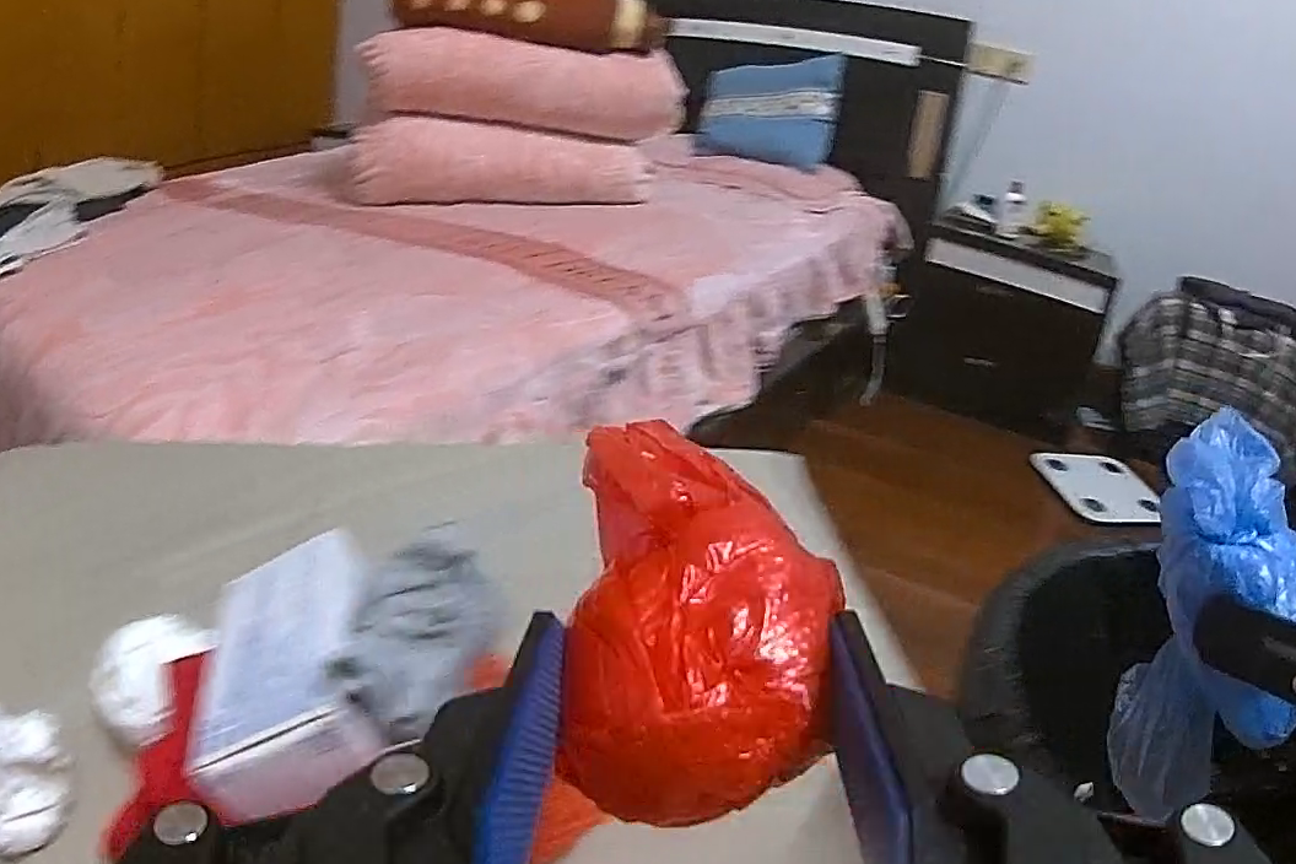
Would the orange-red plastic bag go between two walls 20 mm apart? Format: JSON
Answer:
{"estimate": false}
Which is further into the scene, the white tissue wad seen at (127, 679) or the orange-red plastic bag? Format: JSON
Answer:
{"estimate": "white tissue wad"}
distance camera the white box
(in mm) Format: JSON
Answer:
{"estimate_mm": 177}
